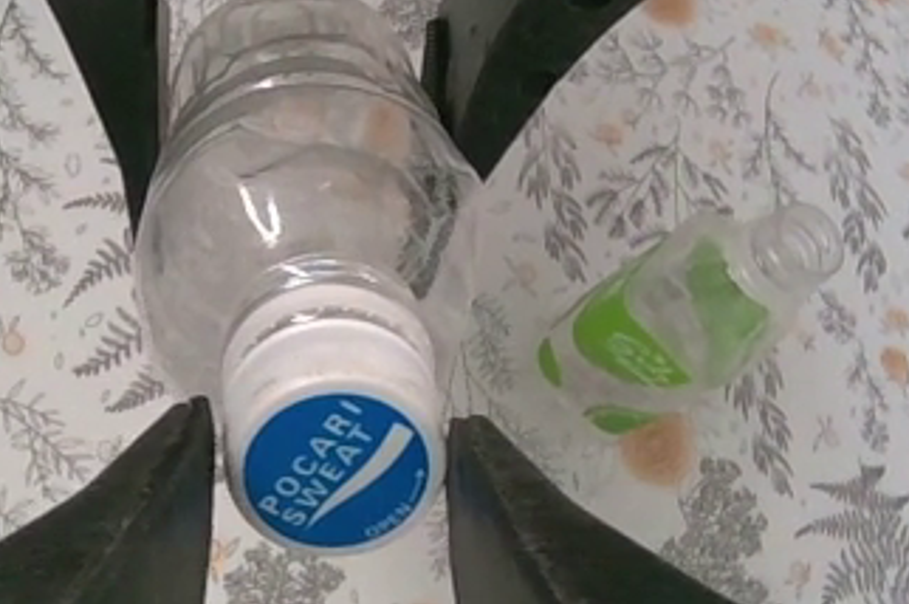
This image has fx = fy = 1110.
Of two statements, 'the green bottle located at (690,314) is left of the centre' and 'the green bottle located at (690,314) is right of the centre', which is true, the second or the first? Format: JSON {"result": "the second"}
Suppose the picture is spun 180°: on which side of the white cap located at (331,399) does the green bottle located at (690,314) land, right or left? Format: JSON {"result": "left"}
